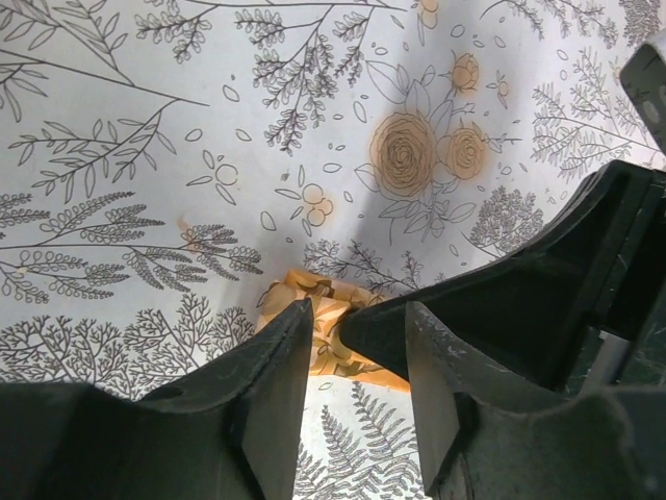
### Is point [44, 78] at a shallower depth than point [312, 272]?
yes

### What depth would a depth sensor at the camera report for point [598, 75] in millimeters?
278 millimeters

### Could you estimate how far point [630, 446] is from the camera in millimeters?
30 millimeters

